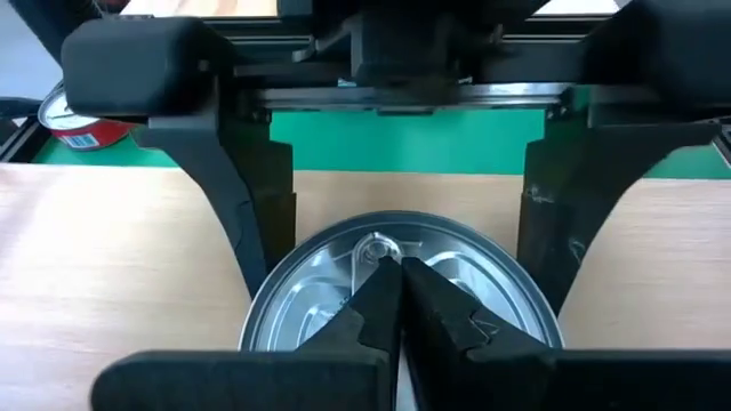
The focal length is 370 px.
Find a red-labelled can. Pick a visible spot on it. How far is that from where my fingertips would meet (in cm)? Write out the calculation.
Where the fingertips would meet: pixel (402, 273), depth: about 11.0 cm
Red-labelled can: pixel (87, 133), depth: about 35.3 cm
Ahead = object depth - fingertip depth = 35.3 - 11.0 = 24.3 cm
Right of the fingertips: about -28.1 cm
Down from the fingertips: about -9.2 cm
Distance = sqrt(ahead^2 + right^2 + down^2) = sqrt(24.3^2 + (-28.1)^2 + (-9.2)^2) = 38.3 cm
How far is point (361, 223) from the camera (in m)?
0.133
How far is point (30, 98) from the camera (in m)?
0.375
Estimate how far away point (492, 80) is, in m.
0.113
